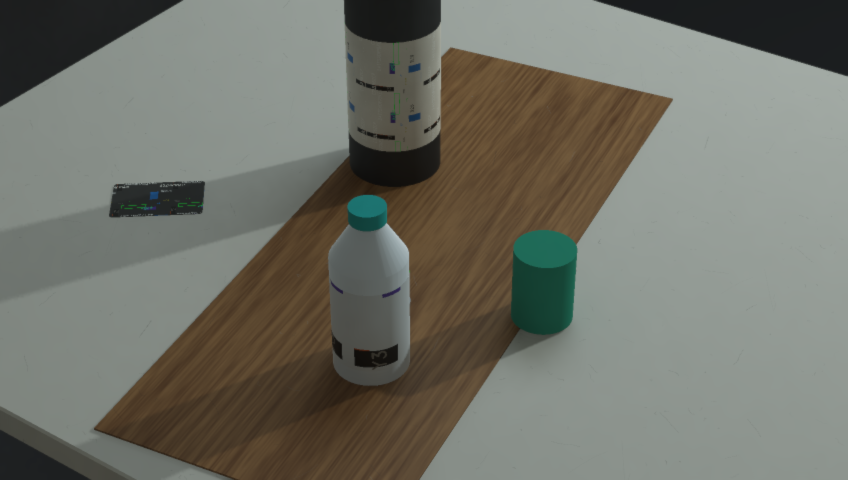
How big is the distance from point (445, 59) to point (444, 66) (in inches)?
0.59

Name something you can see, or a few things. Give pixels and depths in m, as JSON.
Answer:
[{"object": "card", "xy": [157, 199], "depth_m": 1.467}, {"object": "cylinder", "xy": [543, 282], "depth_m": 1.272}]

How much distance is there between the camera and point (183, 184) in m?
1.49

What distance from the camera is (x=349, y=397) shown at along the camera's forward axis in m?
1.24

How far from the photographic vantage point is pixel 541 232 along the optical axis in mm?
1302

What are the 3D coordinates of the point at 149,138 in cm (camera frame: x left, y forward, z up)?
(27.3, 155.4, 10.1)

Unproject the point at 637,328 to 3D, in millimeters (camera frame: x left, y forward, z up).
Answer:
(-179, 1314, -74)

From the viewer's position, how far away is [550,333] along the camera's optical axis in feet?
4.28

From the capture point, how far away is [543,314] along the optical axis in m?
1.29

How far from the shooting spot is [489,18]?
69.03 inches

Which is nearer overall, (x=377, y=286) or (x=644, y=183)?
(x=377, y=286)

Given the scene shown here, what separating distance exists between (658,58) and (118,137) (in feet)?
1.89

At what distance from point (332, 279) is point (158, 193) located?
32.8 cm

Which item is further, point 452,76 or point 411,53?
point 452,76

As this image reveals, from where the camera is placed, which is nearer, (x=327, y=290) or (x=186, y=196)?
(x=327, y=290)

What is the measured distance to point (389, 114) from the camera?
143.3 cm

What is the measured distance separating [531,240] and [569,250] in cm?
3.3

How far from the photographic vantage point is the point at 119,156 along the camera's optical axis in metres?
1.53
